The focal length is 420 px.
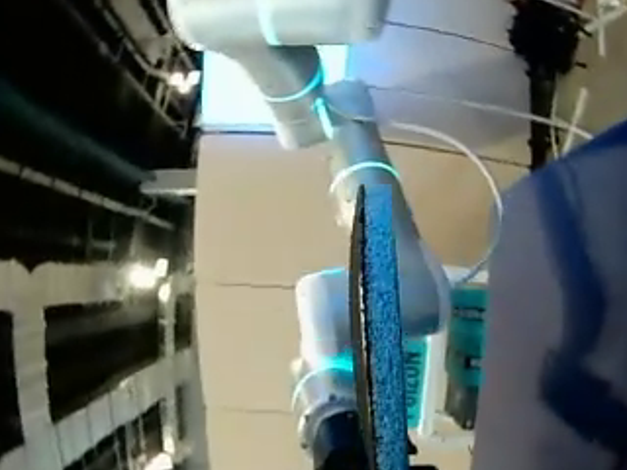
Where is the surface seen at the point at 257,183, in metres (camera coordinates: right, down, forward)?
(-0.293, -0.273, 2.137)

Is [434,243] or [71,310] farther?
[71,310]

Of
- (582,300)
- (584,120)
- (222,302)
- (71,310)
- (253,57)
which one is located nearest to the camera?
(253,57)

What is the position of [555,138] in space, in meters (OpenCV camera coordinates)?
(1.292, -0.602, 1.987)

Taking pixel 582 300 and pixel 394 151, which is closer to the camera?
pixel 582 300

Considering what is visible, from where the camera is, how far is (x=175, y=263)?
785.7 centimetres

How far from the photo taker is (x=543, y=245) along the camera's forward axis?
68.8 centimetres

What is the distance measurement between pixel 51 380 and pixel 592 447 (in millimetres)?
6456

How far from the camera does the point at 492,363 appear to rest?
84.7 cm

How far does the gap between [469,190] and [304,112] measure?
1699 millimetres

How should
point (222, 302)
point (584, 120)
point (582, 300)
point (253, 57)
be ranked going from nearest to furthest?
point (253, 57) < point (582, 300) < point (584, 120) < point (222, 302)

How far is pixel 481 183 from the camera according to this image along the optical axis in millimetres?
2072

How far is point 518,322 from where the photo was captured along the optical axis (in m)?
0.752

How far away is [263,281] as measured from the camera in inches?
86.91

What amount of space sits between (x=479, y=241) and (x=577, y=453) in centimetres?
169.9

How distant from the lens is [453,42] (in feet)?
7.286

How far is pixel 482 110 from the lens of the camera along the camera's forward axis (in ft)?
7.052

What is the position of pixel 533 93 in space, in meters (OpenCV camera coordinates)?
(1.263, -0.931, 2.171)

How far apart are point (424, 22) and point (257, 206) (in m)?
1.465

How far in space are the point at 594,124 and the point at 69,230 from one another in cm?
626.5

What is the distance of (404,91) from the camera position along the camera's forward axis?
2.194 m

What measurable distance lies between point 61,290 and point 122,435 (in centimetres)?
295.6
